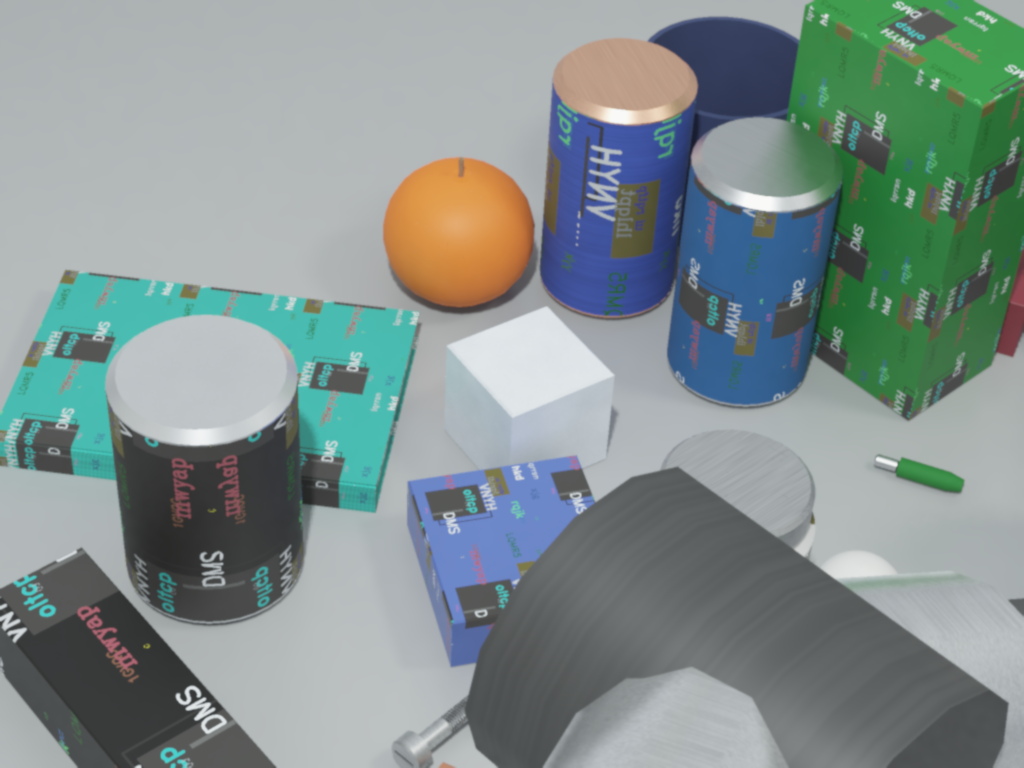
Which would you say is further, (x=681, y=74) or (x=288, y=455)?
(x=681, y=74)

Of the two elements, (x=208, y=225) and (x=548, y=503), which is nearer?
(x=548, y=503)

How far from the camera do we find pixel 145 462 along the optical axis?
2.641 ft

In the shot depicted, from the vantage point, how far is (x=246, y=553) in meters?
0.839

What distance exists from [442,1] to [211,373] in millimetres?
463

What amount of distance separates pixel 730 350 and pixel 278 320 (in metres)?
0.210

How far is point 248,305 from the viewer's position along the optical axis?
98.8cm

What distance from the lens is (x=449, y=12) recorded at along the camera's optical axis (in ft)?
3.967

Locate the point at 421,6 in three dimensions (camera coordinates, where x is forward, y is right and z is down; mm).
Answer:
(1213, -52, -217)

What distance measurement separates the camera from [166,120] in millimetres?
1120

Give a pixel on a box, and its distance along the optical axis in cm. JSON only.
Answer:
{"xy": [915, 188], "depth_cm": 90.3}

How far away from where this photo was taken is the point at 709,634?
0.425 metres

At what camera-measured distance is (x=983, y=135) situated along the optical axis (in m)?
0.867

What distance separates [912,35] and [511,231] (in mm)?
207

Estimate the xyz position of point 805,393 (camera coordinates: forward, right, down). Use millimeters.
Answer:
(985, 137, 4)

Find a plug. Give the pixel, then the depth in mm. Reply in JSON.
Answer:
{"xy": [921, 473], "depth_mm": 938}

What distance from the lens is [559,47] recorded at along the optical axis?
1188 millimetres

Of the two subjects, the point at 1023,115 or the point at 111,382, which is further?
the point at 1023,115

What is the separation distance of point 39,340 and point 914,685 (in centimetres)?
62.8
